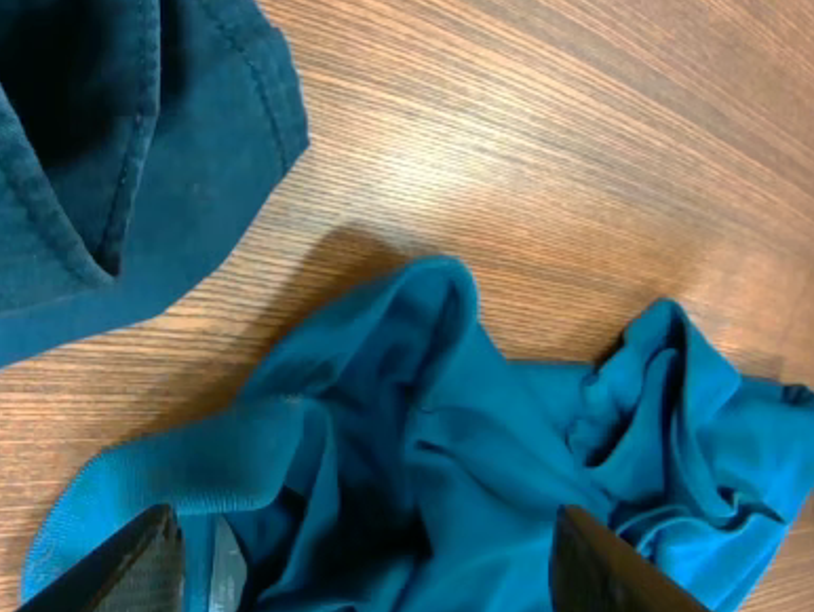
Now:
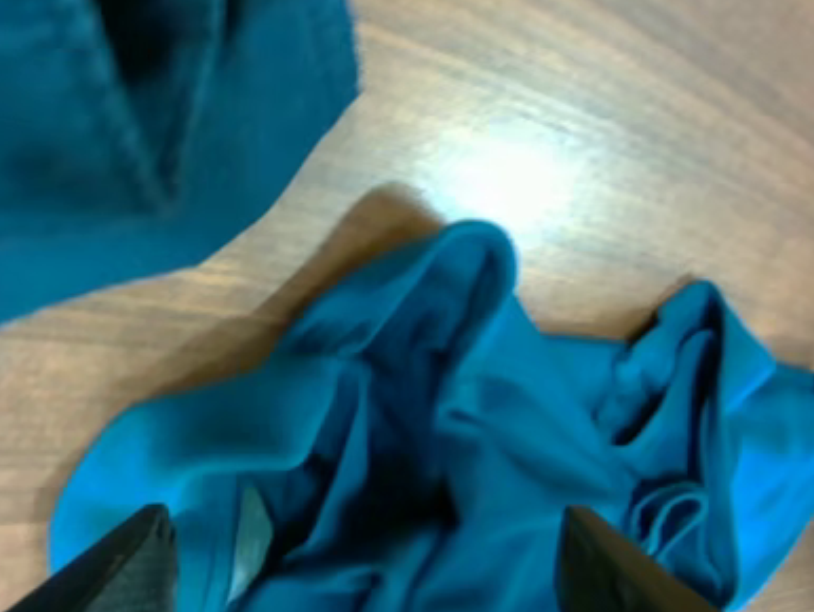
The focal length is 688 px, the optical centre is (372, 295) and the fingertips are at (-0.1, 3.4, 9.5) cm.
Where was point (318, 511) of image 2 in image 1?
[291, 548]
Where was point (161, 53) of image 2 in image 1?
[102, 128]
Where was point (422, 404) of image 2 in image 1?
[391, 436]
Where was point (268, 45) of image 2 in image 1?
[216, 105]
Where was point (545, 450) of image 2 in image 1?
[516, 476]
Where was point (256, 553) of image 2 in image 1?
[231, 593]
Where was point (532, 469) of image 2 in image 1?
[504, 496]
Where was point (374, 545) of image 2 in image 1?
[348, 579]
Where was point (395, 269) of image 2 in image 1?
[359, 305]
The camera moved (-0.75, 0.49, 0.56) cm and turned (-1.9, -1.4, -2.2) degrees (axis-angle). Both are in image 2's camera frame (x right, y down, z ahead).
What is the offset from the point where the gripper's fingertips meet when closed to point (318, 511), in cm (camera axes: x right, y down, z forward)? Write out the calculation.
Match in image 1: (291, 548)
Lens distortion: small
Without the rotation = (291, 548) rotated by (1.9, 1.4, 2.2) degrees = (300, 519)
Parallax in x = 300 - 318 = -18 px
Pixels from centre = 300 - 372 = -72 px
Depth = (focal length · move right - pixels from centre · move ahead) / parallax = (688 · (-0.75) - (-72) · 0.56) / (-18) = (-516 - (-40.32)) / (-18) = -475.68 / (-18) = 26.4 cm
Right of the camera = (x - centre x) · depth / focal length = (318 - 372) · 26.4 / 688 = -2.1 cm
Down from the camera = (y - centre y) · depth / focal length = (511 - 295) · 26.4 / 688 = 8.3 cm
From the fingertips = (right, down, depth) - fingertips = (-2.1, 8.3, 26.4) - (-0.1, 3.4, 9.5) = (-2.0, 4.9, 16.9) cm
Between the fingers? no
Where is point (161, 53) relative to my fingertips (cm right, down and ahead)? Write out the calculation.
Match in image 1: (102, 128)
Lens distortion: small
Without the rotation = (102, 128) rotated by (1.9, 1.4, 2.2) degrees = (126, 95)
Parallax in y = 95 - 53 = 42 px
Pixels from centre = 95 - 295 = -200 px
Depth = (focal length · move down - pixels from centre · move ahead) / parallax = (688 · 0.49 - (-200) · 0.56) / 42 = (337.12 - (-112)) / 42 = 449.12 / 42 = 10.7 cm
Right of the camera = (x - centre x) · depth / focal length = (161 - 372) · 10.7 / 688 = -3.3 cm
Down from the camera = (y - centre y) · depth / focal length = (53 - 295) · 10.7 / 688 = -3.8 cm
From the fingertips = (right, down, depth) - fingertips = (-3.3, -3.8, 10.7) - (-0.1, 3.4, 9.5) = (-3.2, -7.2, 1.2) cm
Between the fingers? no
